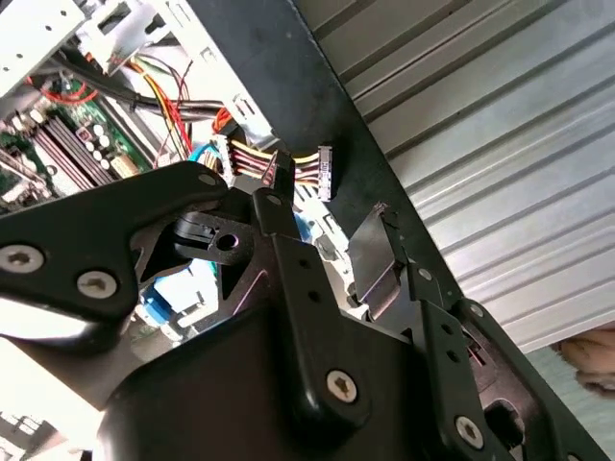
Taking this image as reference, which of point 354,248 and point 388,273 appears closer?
point 388,273

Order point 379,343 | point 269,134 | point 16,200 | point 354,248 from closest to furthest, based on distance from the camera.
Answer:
1. point 379,343
2. point 354,248
3. point 269,134
4. point 16,200

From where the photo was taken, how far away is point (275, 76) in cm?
16.2

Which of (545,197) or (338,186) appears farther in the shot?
(545,197)

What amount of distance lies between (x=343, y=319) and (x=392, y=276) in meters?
0.048

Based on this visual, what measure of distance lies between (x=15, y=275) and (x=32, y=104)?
34.8 centimetres

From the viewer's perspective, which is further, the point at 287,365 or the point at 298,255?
the point at 298,255

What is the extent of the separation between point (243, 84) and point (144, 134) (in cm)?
22.5

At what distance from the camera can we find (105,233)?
2.96 inches

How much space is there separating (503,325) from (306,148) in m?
0.377

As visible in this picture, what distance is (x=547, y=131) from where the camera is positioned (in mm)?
340

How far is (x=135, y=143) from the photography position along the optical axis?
35.3 centimetres

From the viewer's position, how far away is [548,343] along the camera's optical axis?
44.2cm

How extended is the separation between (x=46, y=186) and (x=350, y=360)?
15.72 inches

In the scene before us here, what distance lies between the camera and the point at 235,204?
11.6 cm

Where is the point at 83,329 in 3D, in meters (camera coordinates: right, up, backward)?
(-0.037, -0.017, -0.062)

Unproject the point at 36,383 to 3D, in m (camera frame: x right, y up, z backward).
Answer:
(-0.043, -0.025, -0.060)

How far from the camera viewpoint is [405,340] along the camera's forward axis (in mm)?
93

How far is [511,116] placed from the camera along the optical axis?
336 mm

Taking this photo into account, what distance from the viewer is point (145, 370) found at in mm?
59

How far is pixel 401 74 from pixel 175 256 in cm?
28.1

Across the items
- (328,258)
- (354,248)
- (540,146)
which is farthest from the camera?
(540,146)

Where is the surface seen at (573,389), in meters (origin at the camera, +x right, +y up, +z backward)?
(0.753, -0.453, -1.059)
